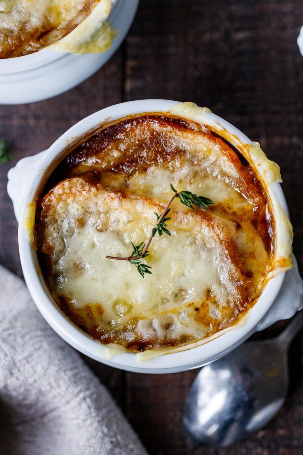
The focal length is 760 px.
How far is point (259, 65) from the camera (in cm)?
43.2
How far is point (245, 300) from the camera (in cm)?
33.1
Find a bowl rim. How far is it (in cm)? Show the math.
Pixel: (79, 336)
Endpoints: (61, 135), (190, 367)
Span in the image = sqrt((190 - 61)^2 + (367 - 135)^2) = 265 px
True span: about 11.4 cm
Depth = focal length * true span / span in the image = 760 * 11.4 / 265 = 32.7 cm
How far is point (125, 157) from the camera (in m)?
0.345
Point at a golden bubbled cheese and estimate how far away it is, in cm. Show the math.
Pixel: (178, 261)
Endpoints: (35, 232), (289, 237)
Span in the image = sqrt((289 - 35)^2 + (237 - 232)^2) = 254 px
True span: about 11.3 cm
Depth = focal length * true span / span in the image = 760 * 11.3 / 254 = 33.8 cm
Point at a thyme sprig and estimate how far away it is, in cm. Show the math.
Pixel: (161, 229)
Endpoints: (131, 263), (194, 194)
Span in the image = sqrt((194 - 131)^2 + (263 - 194)^2) = 93 px
True span: about 4.0 cm
Depth = focal length * true span / span in the image = 760 * 4.0 / 93 = 32.7 cm
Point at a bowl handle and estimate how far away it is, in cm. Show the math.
Pixel: (21, 179)
Endpoints: (14, 214), (42, 150)
Span in the image = sqrt((42 - 14)^2 + (214 - 150)^2) = 70 px
True span: about 3.4 cm
Depth = focal length * true span / span in the image = 760 * 3.4 / 70 = 36.9 cm
